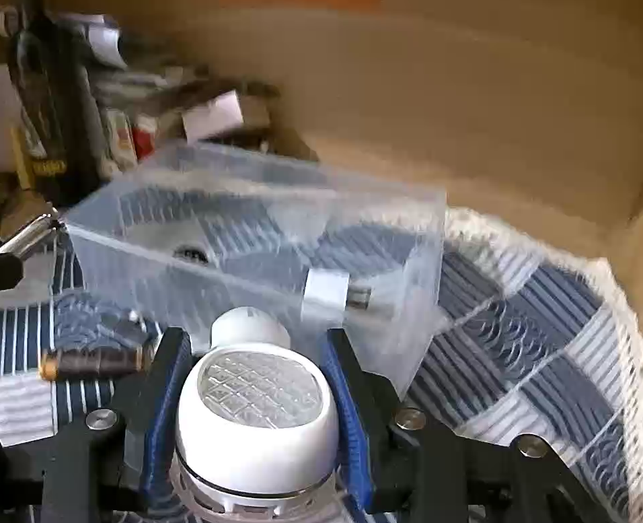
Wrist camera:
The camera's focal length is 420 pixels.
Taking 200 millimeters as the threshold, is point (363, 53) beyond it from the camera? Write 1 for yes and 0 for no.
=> 1
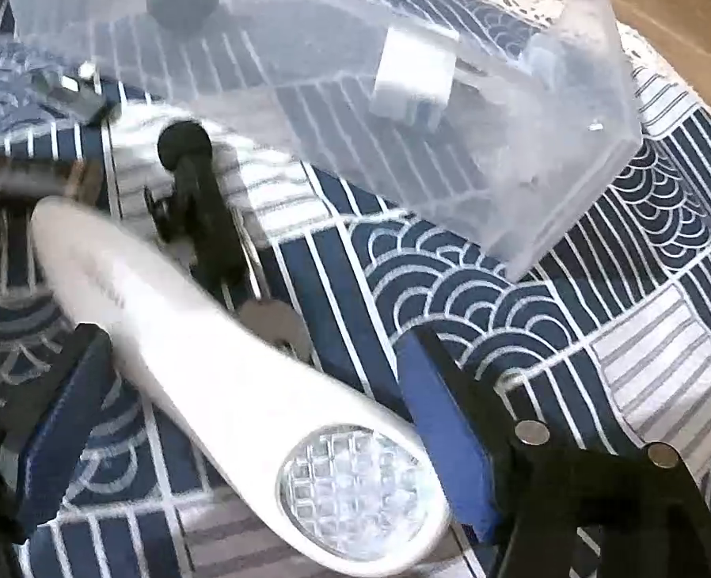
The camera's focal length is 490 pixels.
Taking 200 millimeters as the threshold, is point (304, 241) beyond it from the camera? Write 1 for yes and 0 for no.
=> 0
